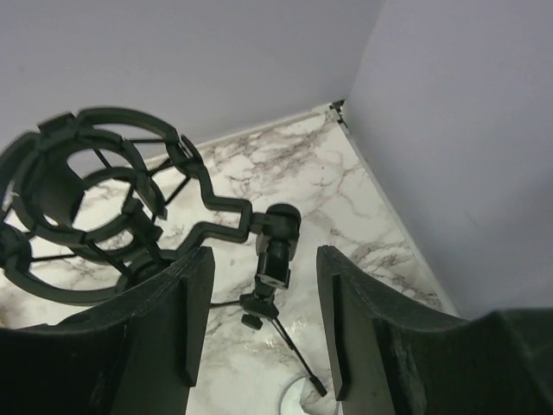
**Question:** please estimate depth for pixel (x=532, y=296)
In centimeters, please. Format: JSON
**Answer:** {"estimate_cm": 34.5}

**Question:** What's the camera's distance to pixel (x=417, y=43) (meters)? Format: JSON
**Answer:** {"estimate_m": 0.375}

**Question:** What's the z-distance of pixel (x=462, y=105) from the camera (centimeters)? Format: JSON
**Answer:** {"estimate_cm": 34.8}

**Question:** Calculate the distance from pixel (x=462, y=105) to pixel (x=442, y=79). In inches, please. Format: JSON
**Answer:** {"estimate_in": 1.5}

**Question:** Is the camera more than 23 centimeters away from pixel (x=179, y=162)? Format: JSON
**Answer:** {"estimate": false}

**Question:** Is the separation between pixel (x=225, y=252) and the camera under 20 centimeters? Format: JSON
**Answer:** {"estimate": false}

